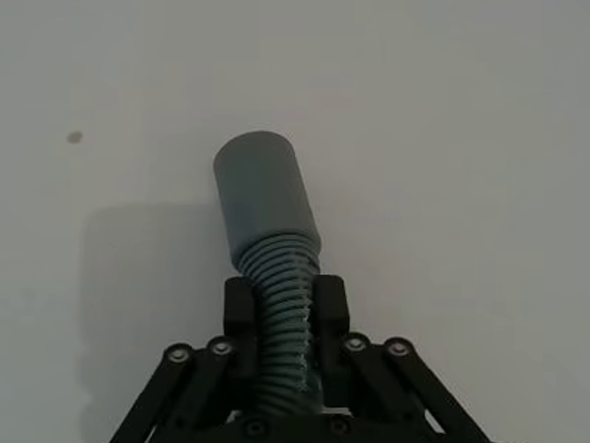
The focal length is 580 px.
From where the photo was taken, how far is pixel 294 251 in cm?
17.3

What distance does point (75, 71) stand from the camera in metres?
0.25

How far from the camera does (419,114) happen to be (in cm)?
22.1

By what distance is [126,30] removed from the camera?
26.2 cm

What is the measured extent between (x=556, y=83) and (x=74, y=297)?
19.5 cm

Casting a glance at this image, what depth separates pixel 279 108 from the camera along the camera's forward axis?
0.23 meters

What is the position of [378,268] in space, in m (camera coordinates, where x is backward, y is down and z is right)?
(-0.180, 0.014, 0.025)

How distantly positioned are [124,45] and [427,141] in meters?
0.14

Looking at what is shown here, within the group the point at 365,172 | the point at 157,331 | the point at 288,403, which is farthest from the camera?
the point at 365,172

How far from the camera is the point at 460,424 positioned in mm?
129

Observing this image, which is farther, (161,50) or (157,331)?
(161,50)

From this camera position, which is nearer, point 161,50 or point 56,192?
point 56,192

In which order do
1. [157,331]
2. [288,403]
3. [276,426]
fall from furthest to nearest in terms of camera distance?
[157,331], [288,403], [276,426]

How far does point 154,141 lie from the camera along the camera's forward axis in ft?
0.73

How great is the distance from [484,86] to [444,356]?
0.12m

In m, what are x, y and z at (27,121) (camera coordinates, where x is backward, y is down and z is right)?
(-0.231, -0.041, -0.110)

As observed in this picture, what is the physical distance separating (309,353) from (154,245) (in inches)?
2.72

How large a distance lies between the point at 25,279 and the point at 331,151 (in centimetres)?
11.5

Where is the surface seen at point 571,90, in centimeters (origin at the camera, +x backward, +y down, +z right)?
(-22.7, -5.0, 10.6)

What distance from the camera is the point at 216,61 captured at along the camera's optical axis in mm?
247

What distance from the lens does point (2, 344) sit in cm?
17.6

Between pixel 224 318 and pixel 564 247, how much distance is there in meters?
0.10

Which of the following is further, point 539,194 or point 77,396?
point 539,194
